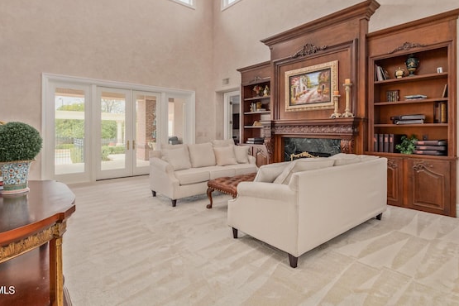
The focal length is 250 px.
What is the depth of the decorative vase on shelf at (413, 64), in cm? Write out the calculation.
Edges: (412, 54), (412, 75)
Physical span ≈ 32.3 cm
Span in the image = 75 - 54 = 21 px
Distance = focal length × physical span / span in the image = 250 × 32.3 / 21 = 384.5 cm
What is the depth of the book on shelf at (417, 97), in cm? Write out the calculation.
Edges: (404, 97), (427, 96)
Physical span ≈ 33.6 cm
Span in the image = √((427 - 404)² + (97 - 96)²) = 23 px
Distance = focal length × physical span / span in the image = 250 × 33.6 / 23 = 365.2 cm
